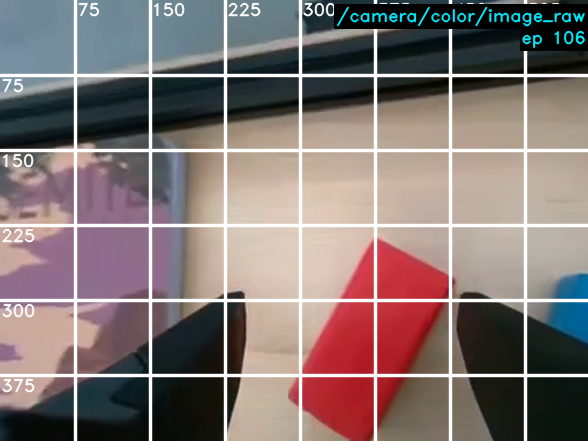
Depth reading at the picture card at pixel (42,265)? 21.5 centimetres
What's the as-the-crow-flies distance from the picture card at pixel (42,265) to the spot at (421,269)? 16.8 centimetres
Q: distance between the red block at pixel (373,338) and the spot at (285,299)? 4.6 centimetres
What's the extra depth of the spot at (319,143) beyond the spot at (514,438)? 10.8 centimetres
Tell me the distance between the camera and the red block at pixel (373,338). 14.4 centimetres
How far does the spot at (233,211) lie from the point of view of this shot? 19.4 centimetres
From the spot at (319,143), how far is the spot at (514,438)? 13.1 centimetres
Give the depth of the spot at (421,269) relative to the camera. 14.3 centimetres
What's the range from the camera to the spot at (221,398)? 8.5 centimetres
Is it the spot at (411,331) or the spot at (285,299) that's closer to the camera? the spot at (411,331)
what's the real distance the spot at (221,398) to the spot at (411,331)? 7.5 centimetres
